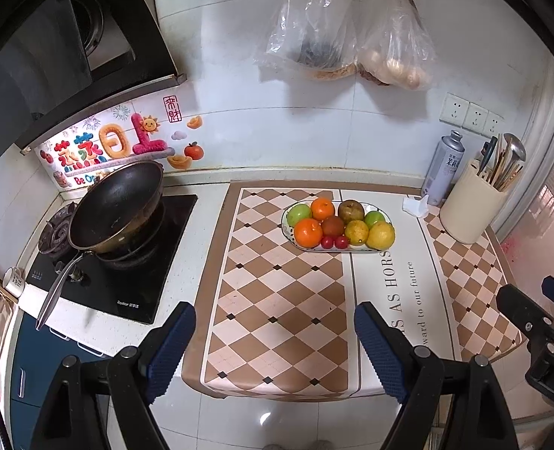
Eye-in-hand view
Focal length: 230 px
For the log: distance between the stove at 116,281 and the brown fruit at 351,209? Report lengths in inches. Somewhere around 23.9 inches.
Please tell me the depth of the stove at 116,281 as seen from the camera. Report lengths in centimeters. I'd estimate 47.3 centimeters.
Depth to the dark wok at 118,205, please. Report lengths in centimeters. It's roughly 55.9 centimeters from the lens.
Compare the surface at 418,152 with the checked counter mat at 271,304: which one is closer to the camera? The checked counter mat at 271,304 is nearer.
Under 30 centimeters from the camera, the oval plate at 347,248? No
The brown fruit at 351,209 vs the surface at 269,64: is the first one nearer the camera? No
